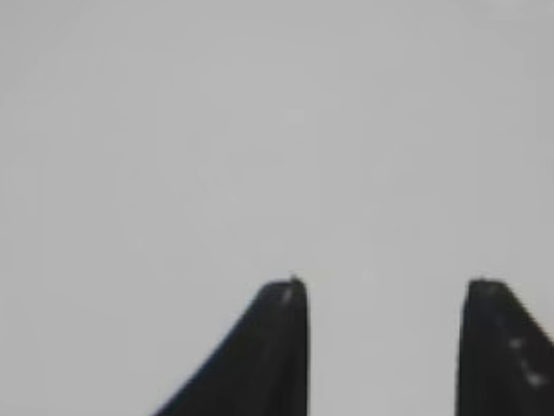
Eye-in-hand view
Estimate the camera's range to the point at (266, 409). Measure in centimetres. Somewhere near 8.9 centimetres.
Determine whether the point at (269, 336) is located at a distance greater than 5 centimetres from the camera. Yes
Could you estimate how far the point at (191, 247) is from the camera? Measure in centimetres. The point at (191, 247) sits about 43.8 centimetres away.
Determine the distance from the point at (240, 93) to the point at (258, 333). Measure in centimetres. Best guess: 39.9 centimetres.
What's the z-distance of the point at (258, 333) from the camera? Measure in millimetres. About 103 millimetres from the camera.
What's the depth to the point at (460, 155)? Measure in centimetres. Approximately 44.2 centimetres.
